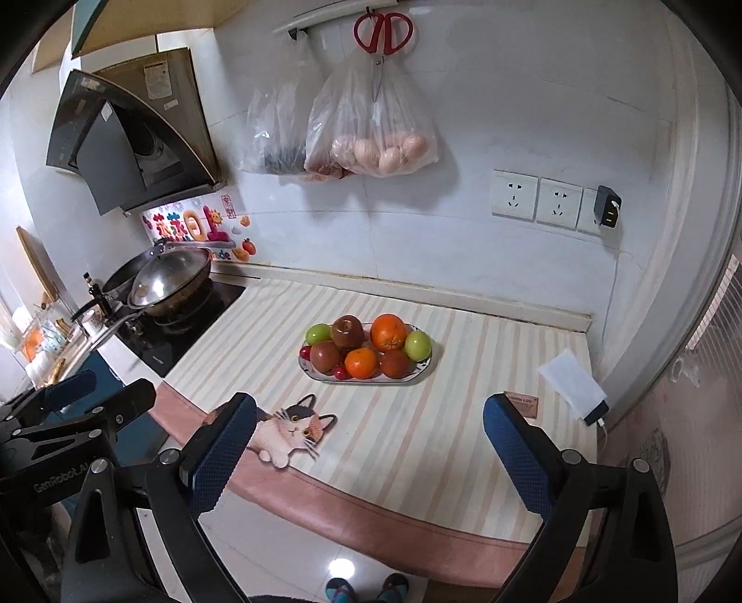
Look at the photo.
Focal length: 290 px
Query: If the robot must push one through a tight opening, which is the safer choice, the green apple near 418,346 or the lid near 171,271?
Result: the green apple
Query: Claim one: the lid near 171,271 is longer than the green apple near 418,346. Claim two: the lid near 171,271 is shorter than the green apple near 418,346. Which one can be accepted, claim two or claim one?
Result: claim one
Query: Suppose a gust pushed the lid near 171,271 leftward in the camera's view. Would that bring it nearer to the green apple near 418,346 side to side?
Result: no
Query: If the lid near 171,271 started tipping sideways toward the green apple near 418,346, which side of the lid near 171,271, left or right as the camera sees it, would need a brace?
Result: right
